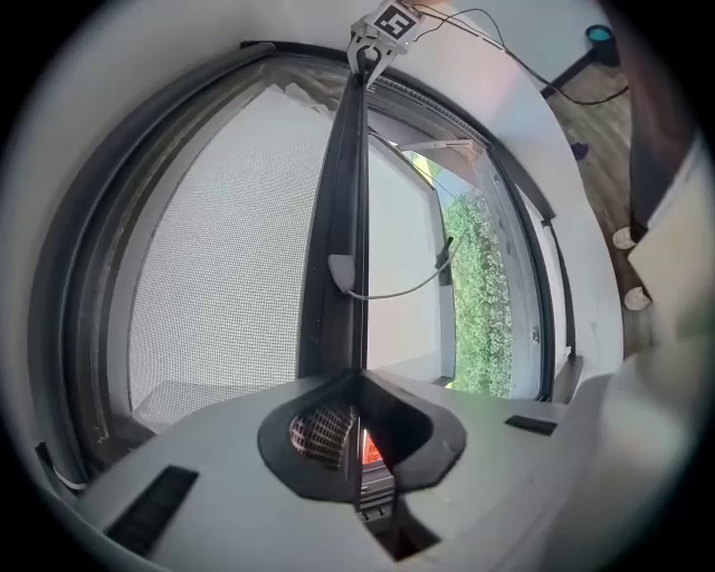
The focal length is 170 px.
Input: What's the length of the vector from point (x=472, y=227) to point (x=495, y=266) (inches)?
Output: 46.8 in
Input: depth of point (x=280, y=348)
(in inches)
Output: 9.1 in
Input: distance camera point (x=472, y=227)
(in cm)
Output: 360.9 cm
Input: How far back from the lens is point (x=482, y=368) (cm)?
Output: 293.4 cm
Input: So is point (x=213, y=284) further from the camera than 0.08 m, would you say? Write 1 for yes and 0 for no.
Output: 1
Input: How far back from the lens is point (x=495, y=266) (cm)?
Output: 303.7 cm
